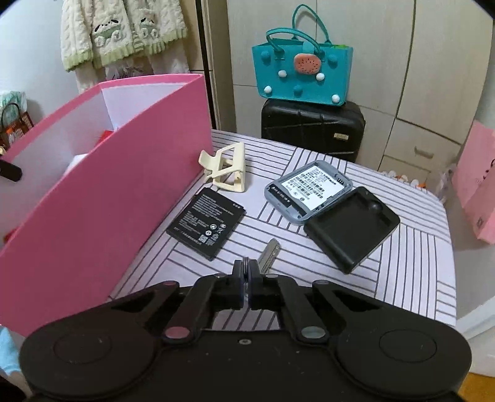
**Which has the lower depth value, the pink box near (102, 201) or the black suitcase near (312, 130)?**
the pink box

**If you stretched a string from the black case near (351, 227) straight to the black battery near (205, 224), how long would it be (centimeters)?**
Roughly 14 centimeters.

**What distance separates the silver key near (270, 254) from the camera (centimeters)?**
Close to 20 centimeters.

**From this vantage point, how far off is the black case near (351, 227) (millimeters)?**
Its depth is about 202 millimeters.

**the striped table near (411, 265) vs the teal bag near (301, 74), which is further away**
The teal bag, I'd say.

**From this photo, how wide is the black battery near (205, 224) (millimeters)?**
The black battery near (205, 224): about 52 millimeters.

